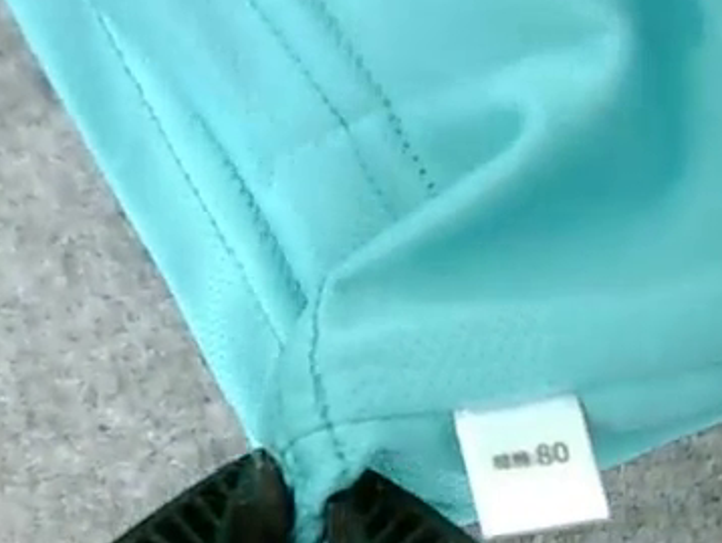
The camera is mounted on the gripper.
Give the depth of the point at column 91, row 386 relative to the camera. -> 6.1 inches.
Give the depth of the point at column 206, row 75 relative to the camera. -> 5.5 inches.
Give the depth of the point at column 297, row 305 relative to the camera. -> 5.7 inches.
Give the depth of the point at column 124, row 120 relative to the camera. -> 5.5 inches.
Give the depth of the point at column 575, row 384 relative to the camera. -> 5.5 inches.
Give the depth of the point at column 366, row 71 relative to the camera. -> 5.5 inches.
